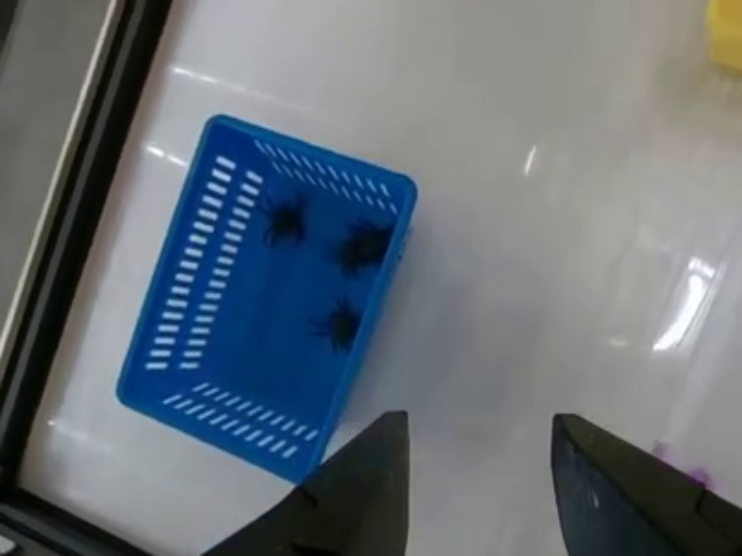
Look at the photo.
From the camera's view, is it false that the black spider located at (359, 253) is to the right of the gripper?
yes

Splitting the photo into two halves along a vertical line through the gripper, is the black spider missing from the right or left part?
right

